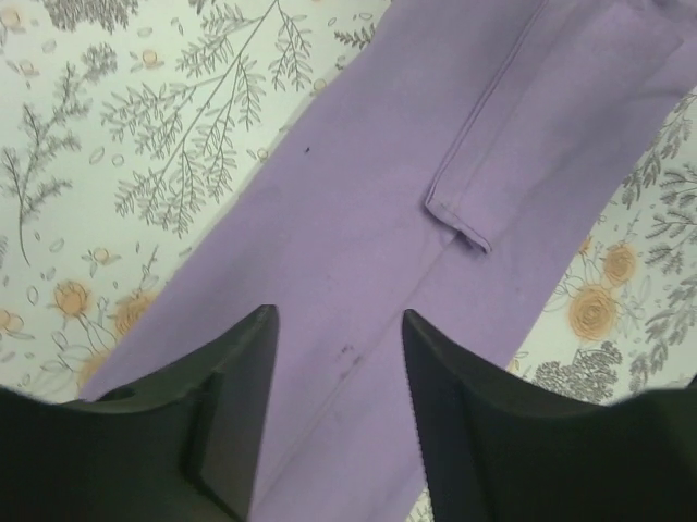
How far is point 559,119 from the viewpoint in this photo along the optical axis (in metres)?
0.299

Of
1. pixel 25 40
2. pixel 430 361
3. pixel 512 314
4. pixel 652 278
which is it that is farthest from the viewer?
pixel 652 278

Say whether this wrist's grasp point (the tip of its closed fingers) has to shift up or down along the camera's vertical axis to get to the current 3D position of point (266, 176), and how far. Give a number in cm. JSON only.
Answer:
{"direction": "up", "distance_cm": 7.1}

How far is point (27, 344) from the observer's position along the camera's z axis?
9.38 inches

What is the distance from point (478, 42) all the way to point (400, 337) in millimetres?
204

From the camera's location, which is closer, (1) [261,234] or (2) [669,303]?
(1) [261,234]

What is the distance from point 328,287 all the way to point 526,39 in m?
0.218

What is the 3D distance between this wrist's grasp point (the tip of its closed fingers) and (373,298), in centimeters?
13.0

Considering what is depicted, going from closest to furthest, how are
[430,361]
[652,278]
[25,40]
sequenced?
[430,361], [25,40], [652,278]

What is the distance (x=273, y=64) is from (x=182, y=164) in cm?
8.2

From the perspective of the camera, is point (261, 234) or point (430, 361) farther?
point (261, 234)

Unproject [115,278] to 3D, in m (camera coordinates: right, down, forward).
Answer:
(-0.130, 0.008, 0.246)

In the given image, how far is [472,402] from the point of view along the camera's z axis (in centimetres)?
7.2

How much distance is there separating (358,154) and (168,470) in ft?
0.765

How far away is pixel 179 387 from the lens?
78 millimetres

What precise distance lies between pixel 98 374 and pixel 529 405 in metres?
0.251

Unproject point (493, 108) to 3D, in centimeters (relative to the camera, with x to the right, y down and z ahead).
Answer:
(10.4, -10.6, 28.8)

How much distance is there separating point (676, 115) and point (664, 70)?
35 mm

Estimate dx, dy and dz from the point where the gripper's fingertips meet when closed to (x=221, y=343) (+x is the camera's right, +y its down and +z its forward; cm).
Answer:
(-2.8, 0.2, -4.3)

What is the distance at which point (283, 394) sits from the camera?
0.881 ft

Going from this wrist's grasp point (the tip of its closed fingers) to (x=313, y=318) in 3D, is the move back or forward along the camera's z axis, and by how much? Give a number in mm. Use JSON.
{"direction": "forward", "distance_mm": 121}

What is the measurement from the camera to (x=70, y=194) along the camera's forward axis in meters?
0.239

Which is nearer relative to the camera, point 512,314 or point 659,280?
point 512,314

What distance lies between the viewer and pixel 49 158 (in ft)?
0.774

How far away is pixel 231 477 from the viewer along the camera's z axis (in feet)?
0.300

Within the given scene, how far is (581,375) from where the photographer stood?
0.313 meters

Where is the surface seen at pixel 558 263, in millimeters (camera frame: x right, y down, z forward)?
(156, -1, 304)
